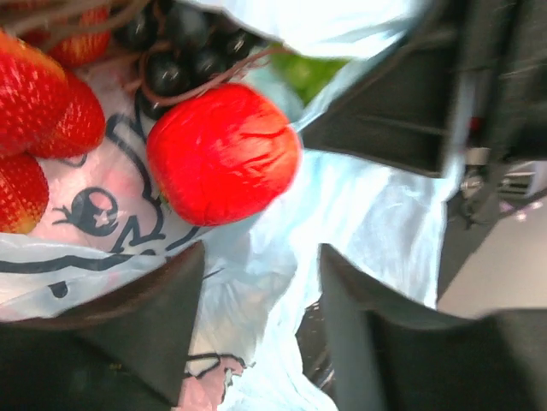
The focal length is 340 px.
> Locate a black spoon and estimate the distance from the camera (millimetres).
No black spoon in view
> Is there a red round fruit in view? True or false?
True
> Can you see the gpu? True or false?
False
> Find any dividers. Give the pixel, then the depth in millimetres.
Can't see any dividers
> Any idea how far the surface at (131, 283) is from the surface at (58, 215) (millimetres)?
84
